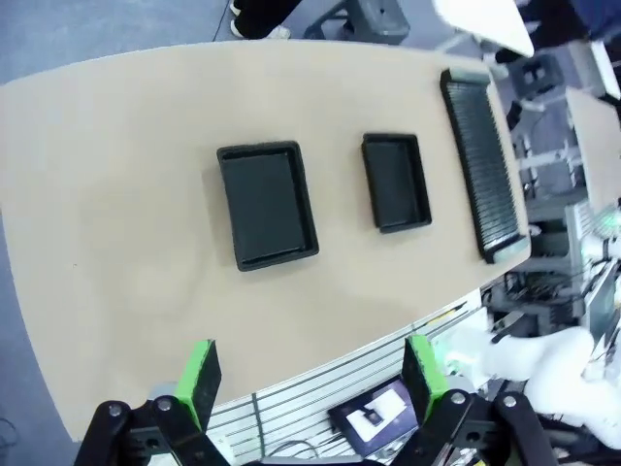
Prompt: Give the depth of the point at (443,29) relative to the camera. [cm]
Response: Approximately 208.9 cm.

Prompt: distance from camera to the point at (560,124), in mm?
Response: It's 2875 mm away.

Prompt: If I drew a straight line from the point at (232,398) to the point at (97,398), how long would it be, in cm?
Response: Around 22.4 cm, point to point.

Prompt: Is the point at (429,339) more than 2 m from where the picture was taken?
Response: No

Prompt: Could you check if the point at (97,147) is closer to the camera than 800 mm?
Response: Yes

